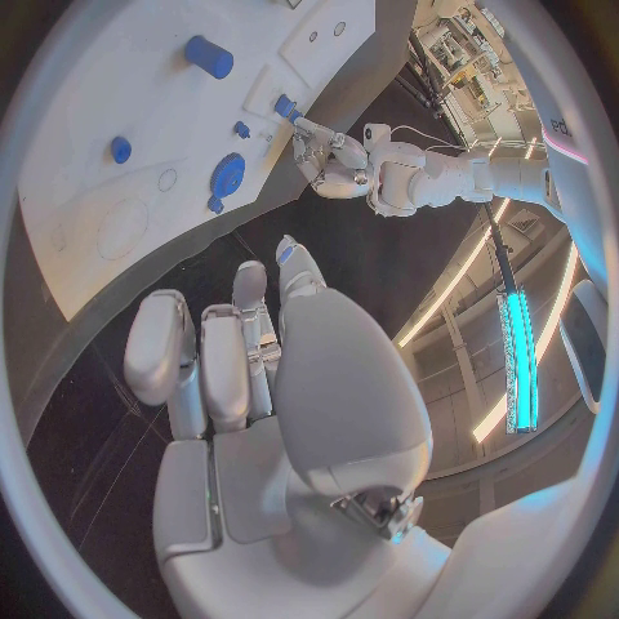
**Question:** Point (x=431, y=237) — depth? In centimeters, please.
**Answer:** Estimated at 100.9 cm.

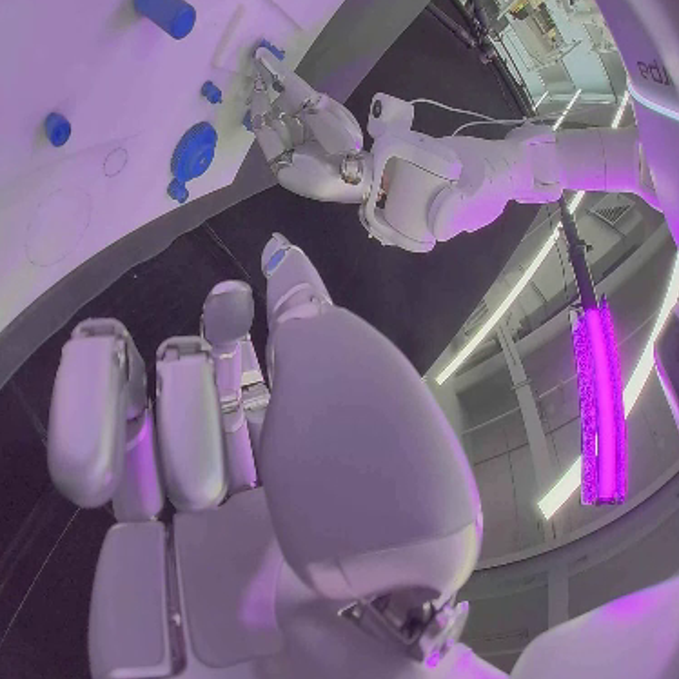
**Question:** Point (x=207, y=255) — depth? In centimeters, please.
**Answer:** Estimated at 67.2 cm.

